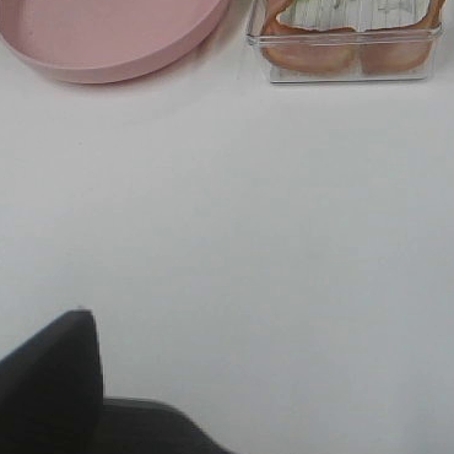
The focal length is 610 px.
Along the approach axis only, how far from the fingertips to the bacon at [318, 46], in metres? Approximately 0.320 m.
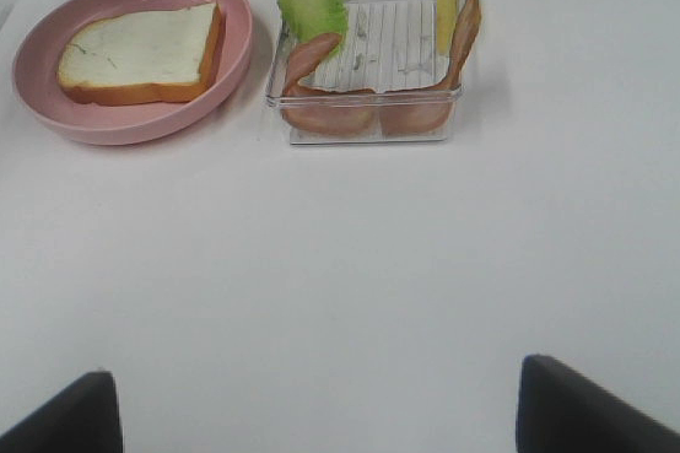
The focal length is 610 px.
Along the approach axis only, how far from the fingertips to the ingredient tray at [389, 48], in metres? Approximately 0.422 m.
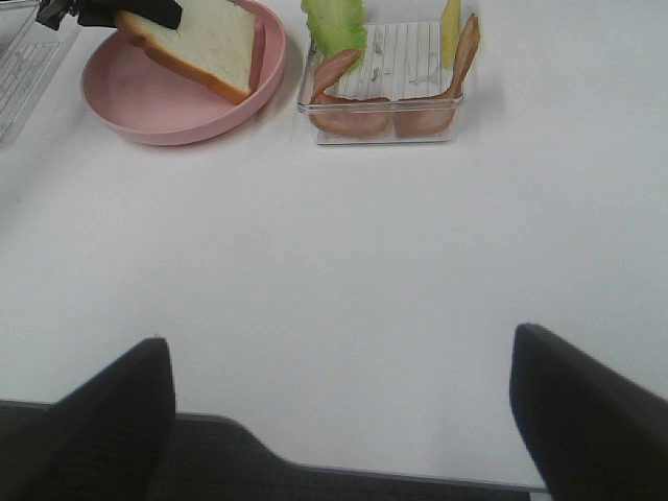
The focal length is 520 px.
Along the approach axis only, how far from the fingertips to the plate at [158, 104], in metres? Approximately 0.419 m.
